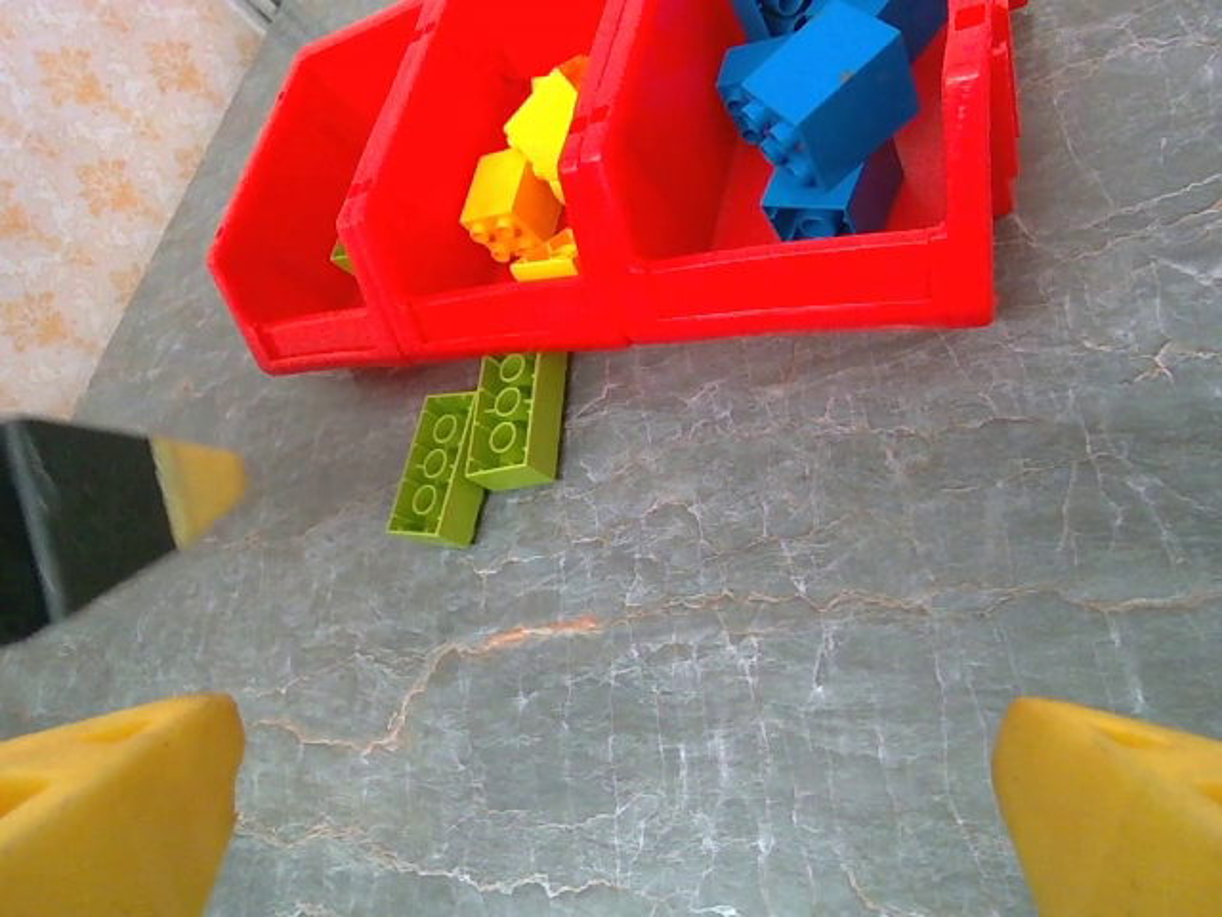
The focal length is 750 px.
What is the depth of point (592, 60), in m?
0.261
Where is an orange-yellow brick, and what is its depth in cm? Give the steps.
Pixel: (510, 211)
Edge pixels: (472, 234), (537, 179)
Apparent size = √((537 - 472)² + (234 - 179)²) = 85 px
Actual size ≈ 3.9 cm
Depth = focal length × actual size / apparent size = 750 × 3.9 / 85 = 34.4 cm
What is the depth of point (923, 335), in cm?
24.4
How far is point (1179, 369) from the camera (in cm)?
20.1
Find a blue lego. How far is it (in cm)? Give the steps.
Pixel: (804, 211)
Edge pixels: (769, 216), (900, 182)
Apparent size = √((900 - 769)² + (216 - 182)²) = 135 px
Actual size ≈ 4.7 cm
Depth = focal length × actual size / apparent size = 750 × 4.7 / 135 = 26.1 cm
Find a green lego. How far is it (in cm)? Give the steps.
Pixel: (520, 400)
Edge pixels: (509, 488), (524, 355)
Apparent size = √((524 - 509)² + (488 - 355)²) = 134 px
Actual size ≈ 5.5 cm
Depth = focal length × actual size / apparent size = 750 × 5.5 / 134 = 30.8 cm
